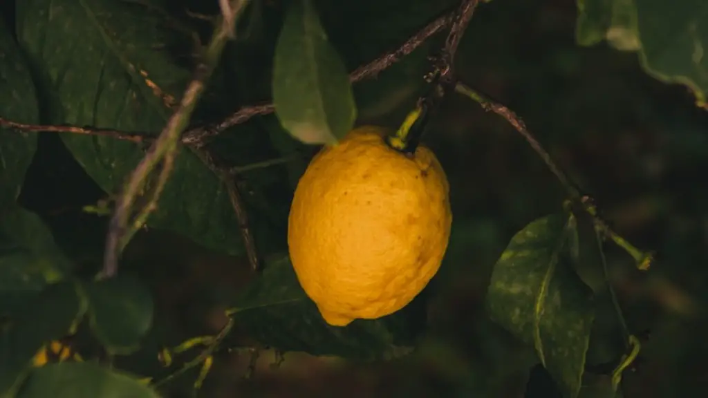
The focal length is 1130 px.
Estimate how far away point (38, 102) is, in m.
0.484
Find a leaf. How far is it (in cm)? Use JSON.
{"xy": [306, 325], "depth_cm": 51.3}
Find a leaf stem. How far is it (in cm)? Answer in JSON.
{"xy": [559, 175], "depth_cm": 47.8}
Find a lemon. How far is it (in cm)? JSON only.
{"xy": [368, 226], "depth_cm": 44.9}
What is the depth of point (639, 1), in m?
0.370
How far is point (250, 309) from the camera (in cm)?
51.5
